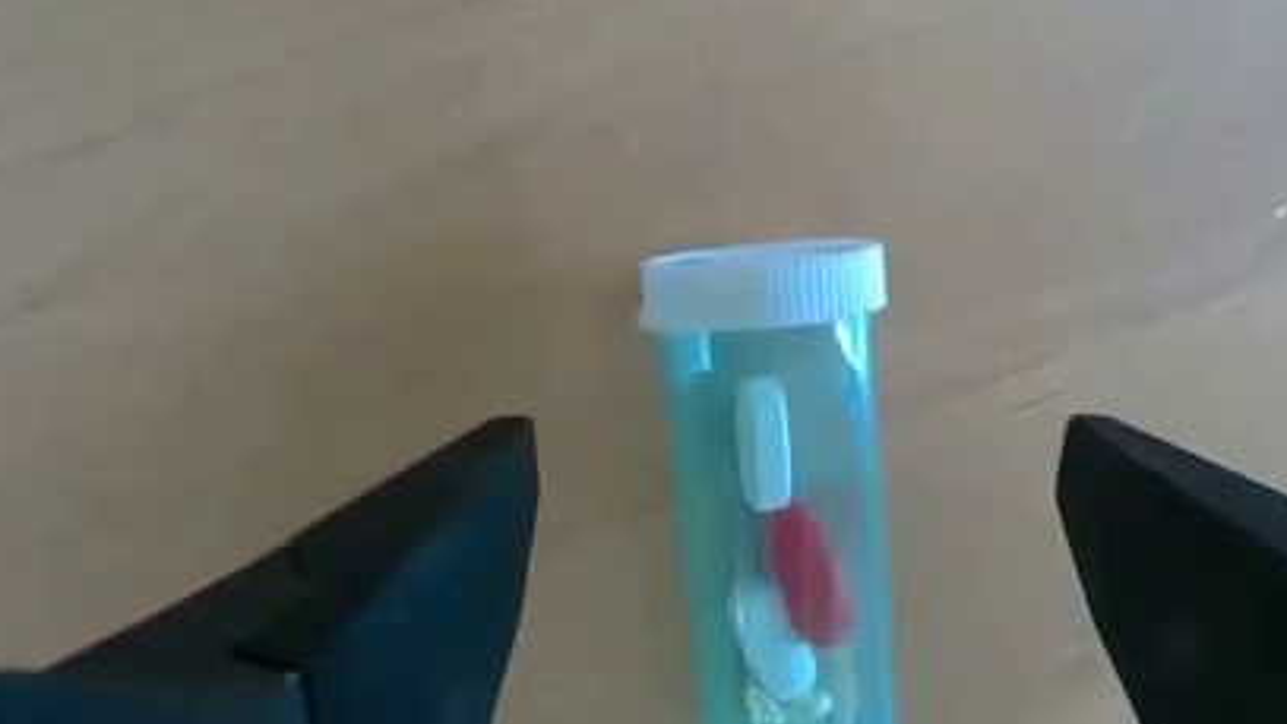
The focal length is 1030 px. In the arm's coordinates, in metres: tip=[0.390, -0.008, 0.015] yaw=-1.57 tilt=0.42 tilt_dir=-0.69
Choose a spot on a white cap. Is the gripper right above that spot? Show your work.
White cap: pixel (763, 282)
Spot straight below the gripper: (785, 465)
Gap right in the picture ≈ -0.004 m
Gap up in the picture ≈ 0.020 m
Picture right, in the arm's axes = (cos(yaw), sin(yaw)) = (cos(-1.57), sin(-1.57)) = (0.001, -1.000)
Picture up, in the arm's axes = (-sin(yaw), cos(yaw)) = (1.000, 0.001)
Move = gap right × picture right + gap up × picture up = -0.004 × (0.001, -1.000) + 0.020 × (1.000, 0.001) = (0.020, 0.004) m
New position = tip + move = (0.390, -0.008) + (0.020, 0.004) = (0.410, -0.004) m
Distance to move = √(0.020² + 0.004²) = 0.02040 m
Lined up (within 0.02 m)? 0.02040 ≥ 0.02, so no
